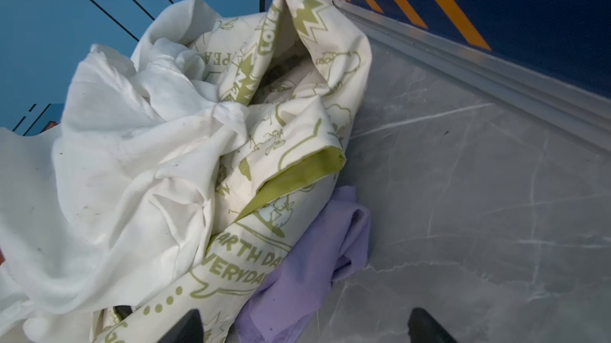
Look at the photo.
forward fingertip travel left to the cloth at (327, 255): 5.8 cm
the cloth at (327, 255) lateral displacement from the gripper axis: Right by 1.5 cm
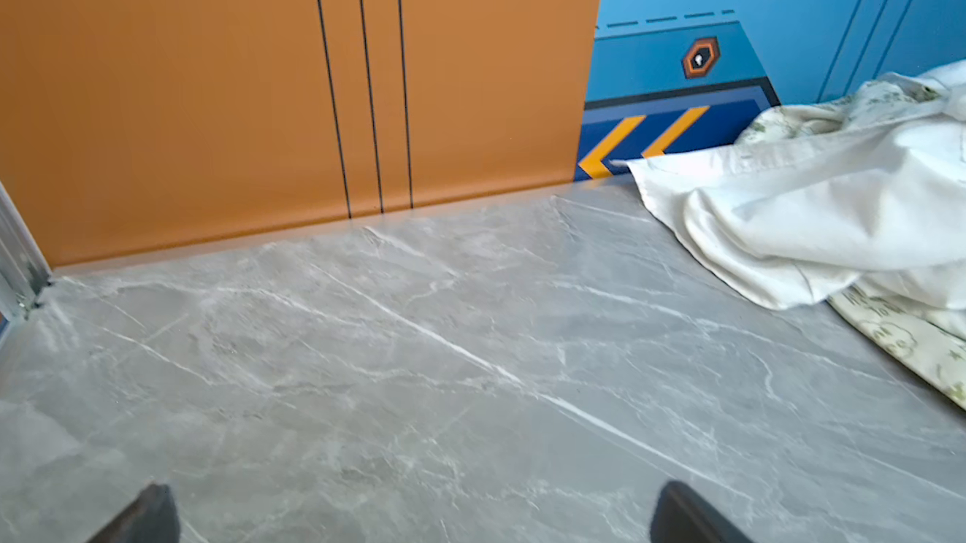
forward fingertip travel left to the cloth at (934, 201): 22.3 cm
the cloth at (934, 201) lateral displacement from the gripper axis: Right by 33.1 cm
